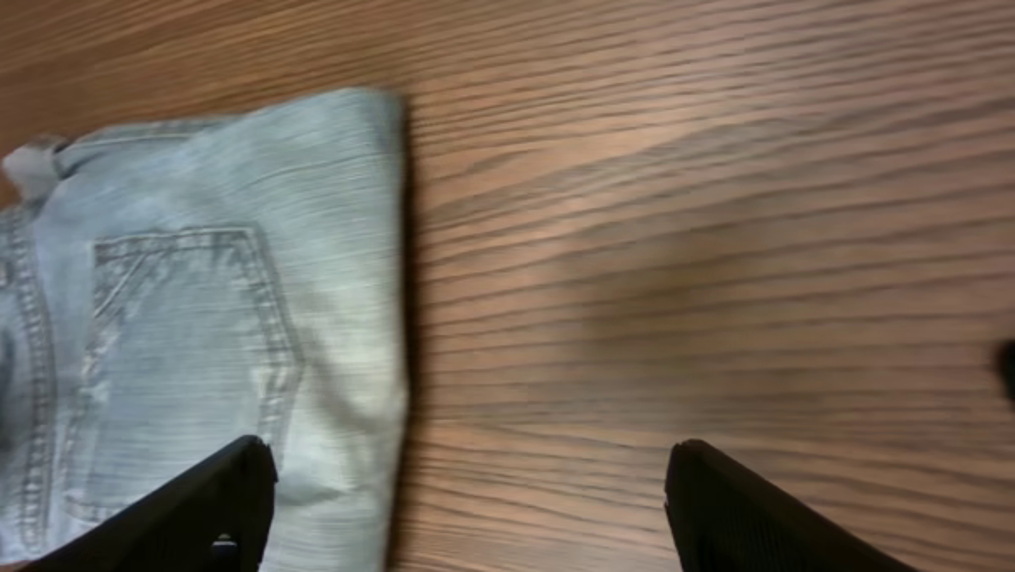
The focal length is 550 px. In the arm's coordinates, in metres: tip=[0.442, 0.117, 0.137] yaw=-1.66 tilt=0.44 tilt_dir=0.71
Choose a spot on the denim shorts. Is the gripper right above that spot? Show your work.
Denim shorts: at (166, 303)
Where the gripper would land: (580, 311)
Offset right in the image ≈ -0.181 m
Offset up in the image ≈ -0.001 m
Image right, in the arm's axes = (cos(yaw), sin(yaw)) = (cos(-1.66), sin(-1.66)) = (-0.089, -0.996)
Image up, in the arm's axes = (-sin(yaw), cos(yaw)) = (0.996, -0.089)
Move = offset right × image right + offset up × image up = -0.181 × (-0.089, -0.996) + (-0.001) × (0.996, -0.089) = (0.015, 0.180) m
Target = tip + move = (0.442, 0.117) + (0.015, 0.180) = (0.457, 0.297) m
Length of the move = √(0.015² + 0.180²) = 0.181 m
Lined up (within 0.02 m)? 0.181 ≥ 0.02, so no
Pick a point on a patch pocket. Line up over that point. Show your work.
Patch pocket: at (190, 378)
Where the gripper would land: (580, 311)
Offset right in the image ≈ -0.162 m
Offset up in the image ≈ -0.033 m
Image right, in the arm's axes = (cos(yaw), sin(yaw)) = (cos(-1.66), sin(-1.66)) = (-0.089, -0.996)
Image up, in the arm's axes = (-sin(yaw), cos(yaw)) = (0.996, -0.089)
Move = offset right × image right + offset up × image up = -0.162 × (-0.089, -0.996) + (-0.033) × (0.996, -0.089) = (-0.018, 0.164) m
Target = tip + move = (0.442, 0.117) + (-0.018, 0.164) = (0.424, 0.281) m
Length of the move = √((-0.018)² + 0.164²) = 0.165 m
Lined up to begin with (within 0.02 m)? 0.165 ≥ 0.02, so no
